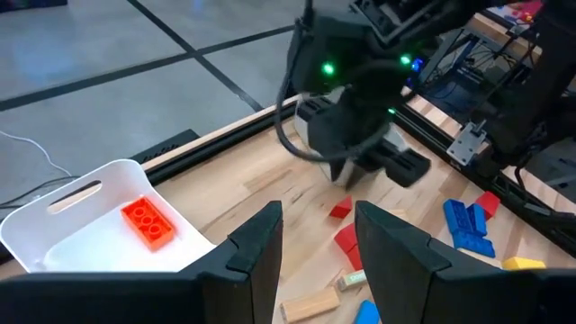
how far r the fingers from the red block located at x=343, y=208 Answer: Distance is 38.6 cm.
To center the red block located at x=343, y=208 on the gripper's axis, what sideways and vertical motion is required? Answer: Move 7.6 cm to the right and 17.8 cm down.
